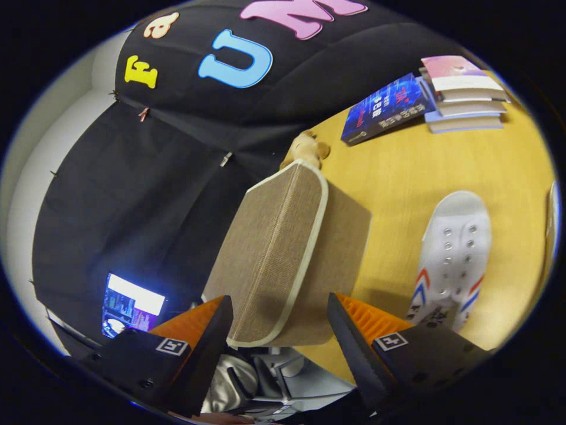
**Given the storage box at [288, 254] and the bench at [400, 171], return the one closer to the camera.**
The storage box.

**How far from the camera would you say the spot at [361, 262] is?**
About 293 millimetres.

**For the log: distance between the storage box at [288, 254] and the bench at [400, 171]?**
About 274 millimetres.

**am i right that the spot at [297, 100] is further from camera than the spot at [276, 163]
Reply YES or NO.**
NO.

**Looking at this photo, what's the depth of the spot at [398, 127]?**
About 349 millimetres.

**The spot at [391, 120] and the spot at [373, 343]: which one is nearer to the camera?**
The spot at [373, 343].

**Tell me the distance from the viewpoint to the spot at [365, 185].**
About 372 millimetres.

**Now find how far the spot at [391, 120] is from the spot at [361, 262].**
About 334 millimetres.

